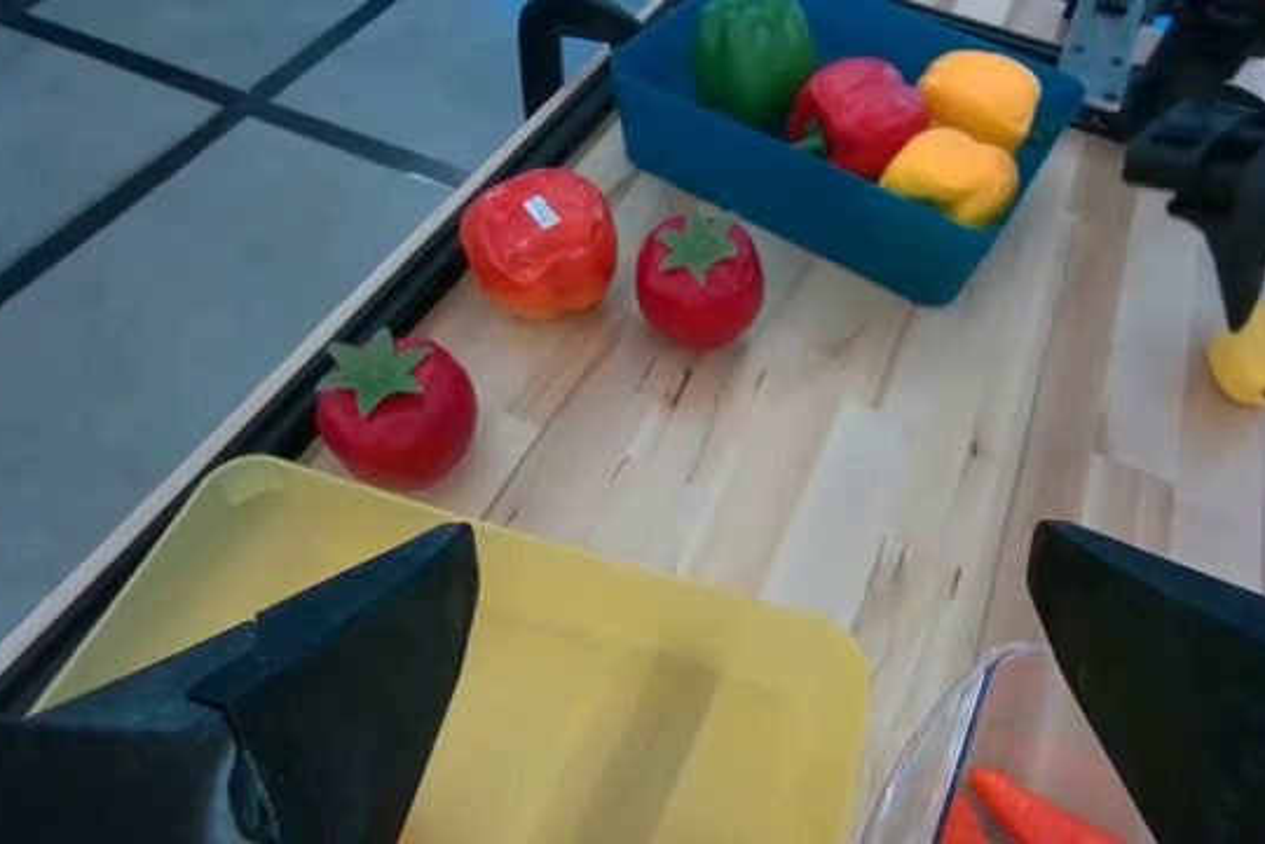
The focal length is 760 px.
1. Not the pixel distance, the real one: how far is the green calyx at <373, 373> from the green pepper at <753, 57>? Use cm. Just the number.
31.2
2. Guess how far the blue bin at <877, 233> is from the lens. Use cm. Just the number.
42.8
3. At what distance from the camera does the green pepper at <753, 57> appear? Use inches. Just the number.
18.6
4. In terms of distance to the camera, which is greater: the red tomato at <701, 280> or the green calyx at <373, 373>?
red tomato
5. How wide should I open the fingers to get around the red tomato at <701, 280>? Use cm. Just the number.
6.4
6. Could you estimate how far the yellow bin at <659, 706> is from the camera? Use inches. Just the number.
12.3
